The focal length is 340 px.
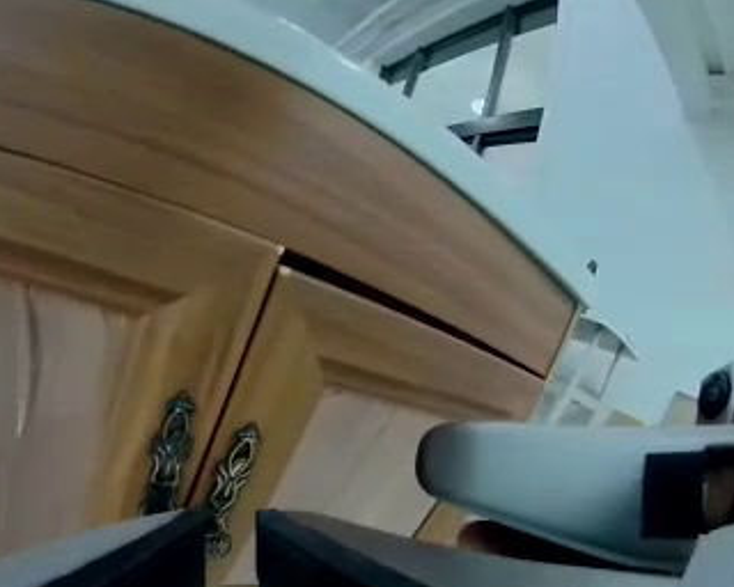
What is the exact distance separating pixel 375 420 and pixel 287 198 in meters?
0.15

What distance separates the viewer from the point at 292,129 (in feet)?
0.49

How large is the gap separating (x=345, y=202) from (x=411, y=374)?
0.365 ft

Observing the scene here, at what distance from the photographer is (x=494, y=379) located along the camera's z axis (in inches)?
10.68

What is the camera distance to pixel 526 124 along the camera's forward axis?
10.841 feet

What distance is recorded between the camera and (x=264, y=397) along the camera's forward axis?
0.540 feet

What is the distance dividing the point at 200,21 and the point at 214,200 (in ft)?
0.26

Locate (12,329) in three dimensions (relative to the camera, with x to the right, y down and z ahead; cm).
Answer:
(-14.7, 1.1, 9.5)

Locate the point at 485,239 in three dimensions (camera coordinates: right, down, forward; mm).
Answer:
(76, -35, 235)

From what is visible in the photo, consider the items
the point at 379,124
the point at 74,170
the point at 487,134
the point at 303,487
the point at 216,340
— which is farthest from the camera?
the point at 487,134

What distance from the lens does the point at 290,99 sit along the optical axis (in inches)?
5.78

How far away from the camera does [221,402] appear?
5.96 inches

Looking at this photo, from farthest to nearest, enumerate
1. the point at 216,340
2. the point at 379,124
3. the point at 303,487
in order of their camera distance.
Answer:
the point at 303,487, the point at 379,124, the point at 216,340

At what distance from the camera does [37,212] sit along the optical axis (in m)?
0.09

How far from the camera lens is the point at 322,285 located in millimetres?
169

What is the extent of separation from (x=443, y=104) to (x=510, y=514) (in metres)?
5.03

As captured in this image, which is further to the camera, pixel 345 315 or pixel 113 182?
pixel 345 315

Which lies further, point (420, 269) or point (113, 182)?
point (420, 269)

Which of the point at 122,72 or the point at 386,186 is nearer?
the point at 122,72

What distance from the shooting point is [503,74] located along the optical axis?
12.430 feet

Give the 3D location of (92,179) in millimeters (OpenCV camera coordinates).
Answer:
(-102, -50, 105)

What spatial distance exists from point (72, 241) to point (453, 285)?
0.21 meters

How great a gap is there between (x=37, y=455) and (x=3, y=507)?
0.05 m
